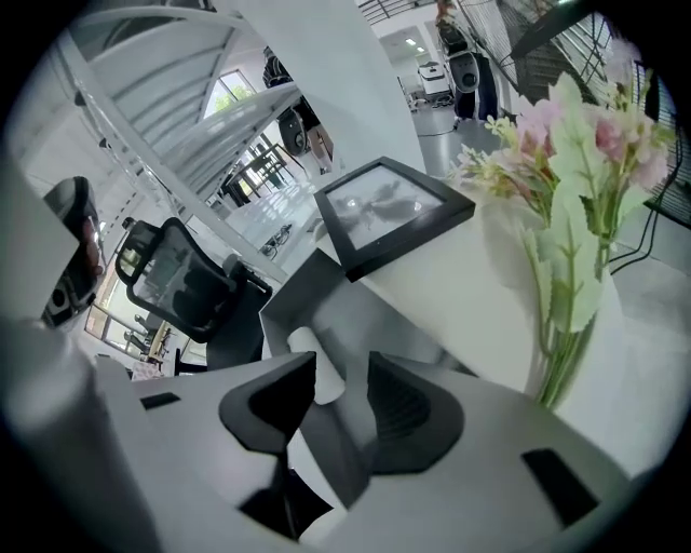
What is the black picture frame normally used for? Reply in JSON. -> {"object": "black picture frame", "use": "displaying a picture or photo"}
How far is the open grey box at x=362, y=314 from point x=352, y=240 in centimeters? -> Approx. 9.9 cm
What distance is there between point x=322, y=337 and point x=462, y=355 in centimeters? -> Approx. 16.4 cm
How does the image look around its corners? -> Dark, with black corners
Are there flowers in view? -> Yes, there are flowers on the right.
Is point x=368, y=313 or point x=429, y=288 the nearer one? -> Point x=429, y=288
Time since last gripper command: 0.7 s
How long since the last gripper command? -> The last gripper command was 0.7 s ago.
